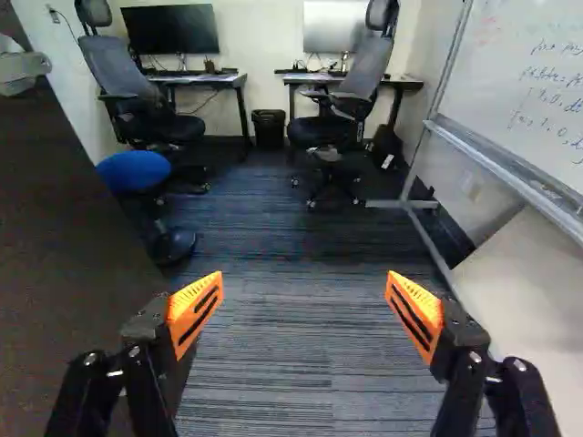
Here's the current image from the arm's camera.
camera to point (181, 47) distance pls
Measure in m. 2.027 m.
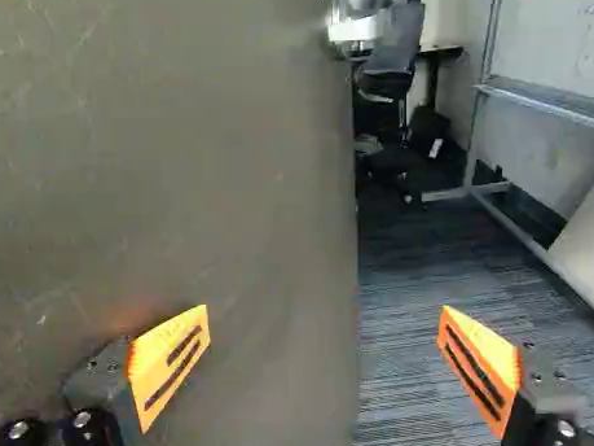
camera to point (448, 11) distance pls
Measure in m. 2.406 m.
